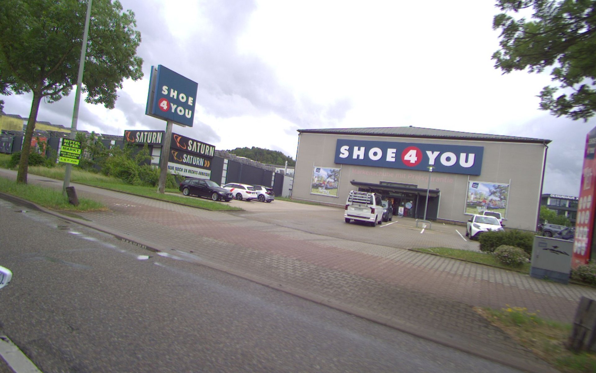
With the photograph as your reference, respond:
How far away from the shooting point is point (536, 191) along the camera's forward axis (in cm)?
3368

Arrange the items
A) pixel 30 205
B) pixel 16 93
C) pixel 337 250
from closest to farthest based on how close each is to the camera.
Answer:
pixel 337 250, pixel 30 205, pixel 16 93

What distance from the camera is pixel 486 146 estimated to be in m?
35.9

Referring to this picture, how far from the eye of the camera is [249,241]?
8.53 m

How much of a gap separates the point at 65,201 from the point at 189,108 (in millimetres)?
11937

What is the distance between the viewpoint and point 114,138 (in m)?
46.9

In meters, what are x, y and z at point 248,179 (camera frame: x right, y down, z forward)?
(-8.58, -2.45, 51.65)

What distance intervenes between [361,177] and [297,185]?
962 centimetres

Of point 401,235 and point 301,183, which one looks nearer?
point 401,235

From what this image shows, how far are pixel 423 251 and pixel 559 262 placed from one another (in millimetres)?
3445

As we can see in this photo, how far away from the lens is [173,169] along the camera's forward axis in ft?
119

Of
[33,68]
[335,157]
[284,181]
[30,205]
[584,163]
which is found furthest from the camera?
[284,181]

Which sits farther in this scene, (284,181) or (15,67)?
(284,181)

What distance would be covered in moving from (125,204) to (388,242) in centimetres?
1135

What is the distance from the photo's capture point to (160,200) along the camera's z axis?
1732 centimetres

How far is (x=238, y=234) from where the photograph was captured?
950 centimetres

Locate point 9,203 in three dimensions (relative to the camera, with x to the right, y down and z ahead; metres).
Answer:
(-10.33, 0.29, 10.92)

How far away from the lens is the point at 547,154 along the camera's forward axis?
3364cm

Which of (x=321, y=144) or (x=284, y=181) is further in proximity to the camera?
(x=284, y=181)

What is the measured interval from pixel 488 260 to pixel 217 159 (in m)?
39.2

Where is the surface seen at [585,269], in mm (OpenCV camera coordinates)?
(7703, 1923, 8243)

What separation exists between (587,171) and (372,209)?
9907 millimetres

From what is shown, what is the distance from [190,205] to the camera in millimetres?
16156
